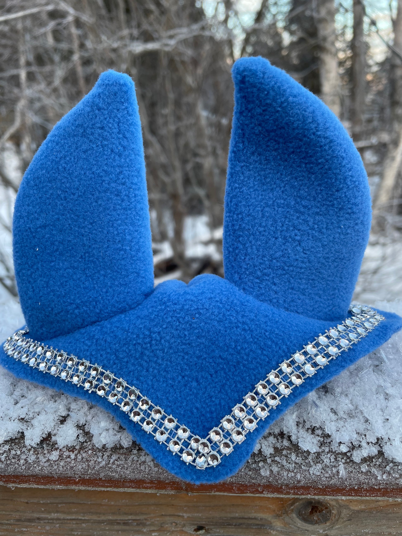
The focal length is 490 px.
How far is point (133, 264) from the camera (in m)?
0.19
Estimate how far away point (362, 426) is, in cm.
17.3
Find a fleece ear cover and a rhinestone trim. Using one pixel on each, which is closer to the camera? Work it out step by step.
Fleece ear cover: pixel (86, 216), depth ≈ 18.7 cm
Rhinestone trim: pixel (228, 423), depth ≈ 16.5 cm
Depths: 16.5 < 18.7
Closer to the camera: rhinestone trim
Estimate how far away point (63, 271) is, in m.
0.19
